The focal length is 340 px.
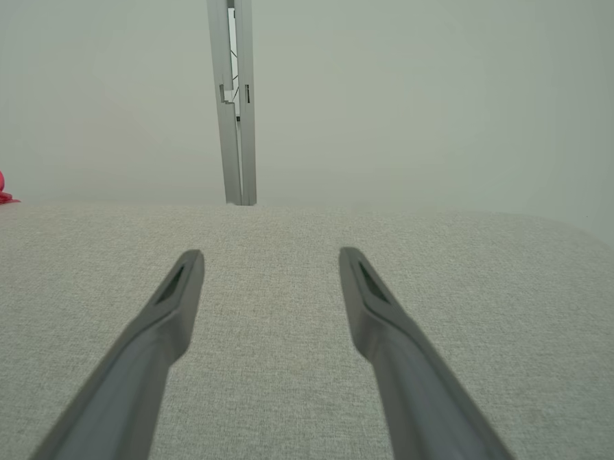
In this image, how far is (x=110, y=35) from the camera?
622 mm

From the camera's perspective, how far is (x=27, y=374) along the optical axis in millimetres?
208

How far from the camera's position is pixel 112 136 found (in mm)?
715

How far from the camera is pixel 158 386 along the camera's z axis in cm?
6.9

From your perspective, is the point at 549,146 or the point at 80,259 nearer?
the point at 80,259

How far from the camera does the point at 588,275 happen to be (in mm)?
375

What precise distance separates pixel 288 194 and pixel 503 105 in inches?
17.88

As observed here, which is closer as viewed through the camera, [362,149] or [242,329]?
[242,329]

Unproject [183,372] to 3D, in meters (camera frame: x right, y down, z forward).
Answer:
(-0.085, 0.099, 0.223)

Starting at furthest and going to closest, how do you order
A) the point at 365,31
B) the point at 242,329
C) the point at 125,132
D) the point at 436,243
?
the point at 125,132 > the point at 365,31 > the point at 436,243 > the point at 242,329

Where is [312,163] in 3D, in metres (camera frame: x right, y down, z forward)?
(0.011, -0.145, 0.752)

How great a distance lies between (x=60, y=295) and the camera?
27.7cm

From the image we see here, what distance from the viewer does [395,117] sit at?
707 mm

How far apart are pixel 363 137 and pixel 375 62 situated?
5.54 inches

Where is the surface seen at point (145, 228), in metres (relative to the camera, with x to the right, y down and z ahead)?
(-0.198, -0.002, 0.393)

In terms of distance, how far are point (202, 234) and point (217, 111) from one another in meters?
0.408

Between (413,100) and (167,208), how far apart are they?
1.696 feet

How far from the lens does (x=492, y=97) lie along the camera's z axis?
2.268 feet

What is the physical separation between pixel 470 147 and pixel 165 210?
2.017 feet

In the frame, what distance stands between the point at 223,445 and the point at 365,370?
10.6cm

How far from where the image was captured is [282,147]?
73.4cm

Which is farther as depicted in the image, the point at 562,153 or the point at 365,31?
the point at 562,153

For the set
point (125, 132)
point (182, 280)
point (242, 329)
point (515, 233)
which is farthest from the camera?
point (125, 132)
